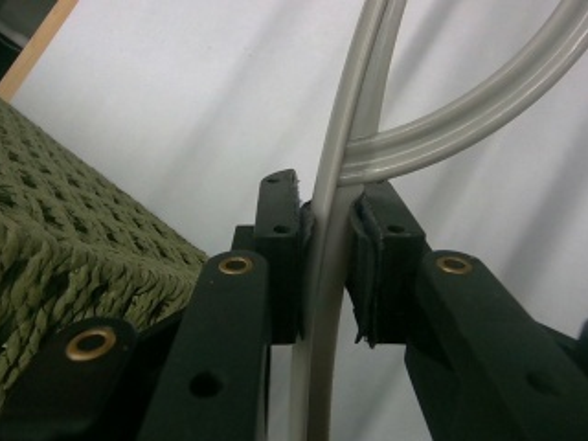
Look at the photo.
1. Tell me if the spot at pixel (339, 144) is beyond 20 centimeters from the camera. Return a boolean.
false
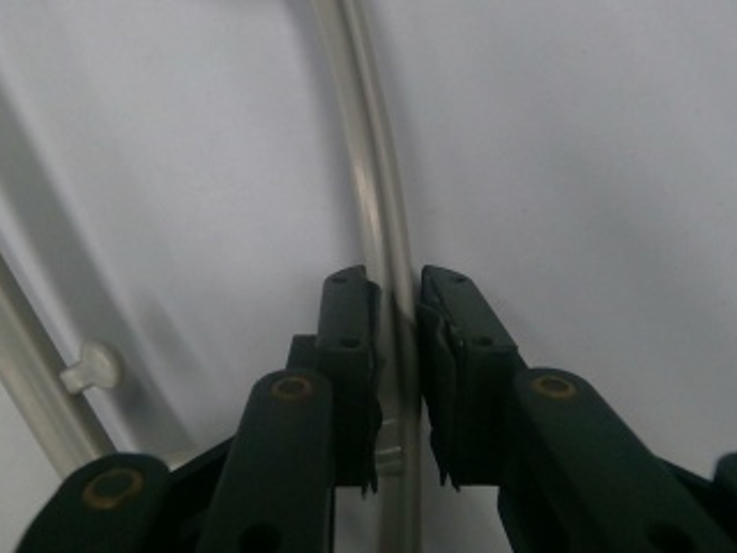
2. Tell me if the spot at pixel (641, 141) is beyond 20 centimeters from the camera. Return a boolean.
false
